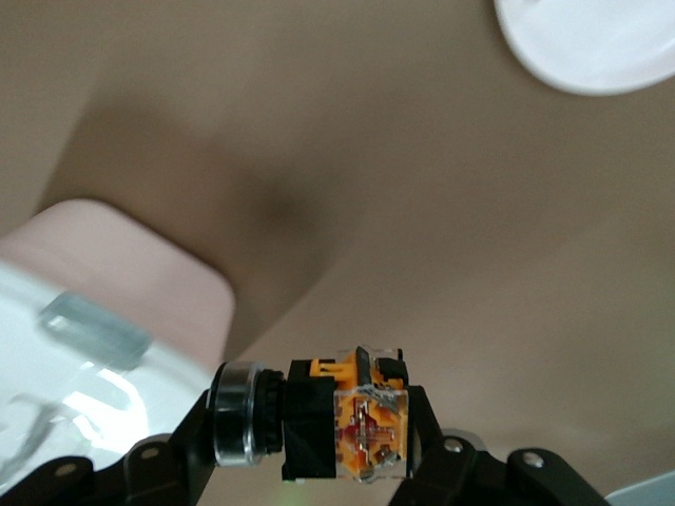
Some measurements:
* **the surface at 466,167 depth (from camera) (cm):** 35.1
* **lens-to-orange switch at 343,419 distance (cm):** 12.9
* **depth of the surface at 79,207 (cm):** 35.9
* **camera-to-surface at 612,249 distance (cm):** 39.3
